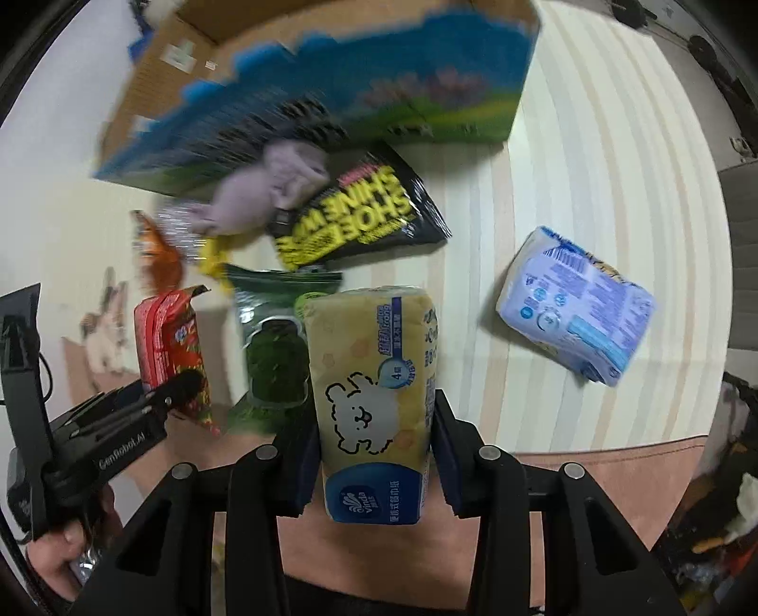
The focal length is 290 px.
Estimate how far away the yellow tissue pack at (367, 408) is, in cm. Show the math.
Actual size ≈ 3.8 cm
Edge pixels: (316, 415), (434, 401)
Size in the image = √((434 − 316)² + (415 − 401)²) = 119 px
Distance from the camera = focal length × actual size / size in the image = 290 × 3.8 / 119 = 9.3 cm
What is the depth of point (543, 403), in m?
0.16
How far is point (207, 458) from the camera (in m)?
0.25
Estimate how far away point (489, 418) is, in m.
0.17
